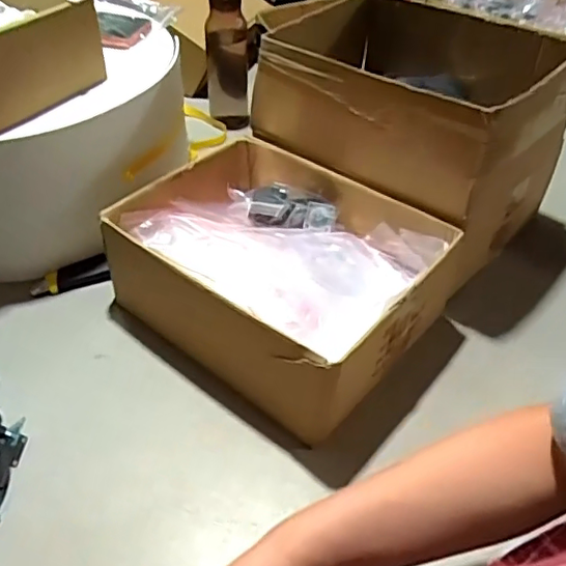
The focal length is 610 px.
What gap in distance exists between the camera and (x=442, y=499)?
41.5cm

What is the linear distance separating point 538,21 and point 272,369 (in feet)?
3.176

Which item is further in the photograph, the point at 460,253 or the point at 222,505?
the point at 460,253

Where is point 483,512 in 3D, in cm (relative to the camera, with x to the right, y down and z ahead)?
(13.1, 15.0, 41.9)

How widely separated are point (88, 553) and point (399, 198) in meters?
0.467

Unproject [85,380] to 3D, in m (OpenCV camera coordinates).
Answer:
(-0.215, 0.106, 0.656)

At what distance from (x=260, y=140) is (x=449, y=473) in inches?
19.61

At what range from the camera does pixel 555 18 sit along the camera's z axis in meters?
1.168

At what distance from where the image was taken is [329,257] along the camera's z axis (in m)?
0.670

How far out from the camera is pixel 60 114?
2.263 feet

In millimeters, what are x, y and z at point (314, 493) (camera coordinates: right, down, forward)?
(28, 190, 566)

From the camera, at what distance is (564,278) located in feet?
2.611

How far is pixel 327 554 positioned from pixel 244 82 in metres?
0.860

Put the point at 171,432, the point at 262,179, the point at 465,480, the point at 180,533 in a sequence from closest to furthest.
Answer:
1. the point at 465,480
2. the point at 180,533
3. the point at 171,432
4. the point at 262,179

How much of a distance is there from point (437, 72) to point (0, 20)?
57.6 centimetres

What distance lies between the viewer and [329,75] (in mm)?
673

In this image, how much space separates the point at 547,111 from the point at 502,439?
414 mm

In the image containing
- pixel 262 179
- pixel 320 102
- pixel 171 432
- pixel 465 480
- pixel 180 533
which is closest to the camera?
pixel 465 480

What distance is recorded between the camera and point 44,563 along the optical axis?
52.0cm

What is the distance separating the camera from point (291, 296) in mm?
628

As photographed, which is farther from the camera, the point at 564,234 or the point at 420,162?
the point at 564,234

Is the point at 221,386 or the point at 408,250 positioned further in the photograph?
the point at 408,250

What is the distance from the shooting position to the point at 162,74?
0.758 meters
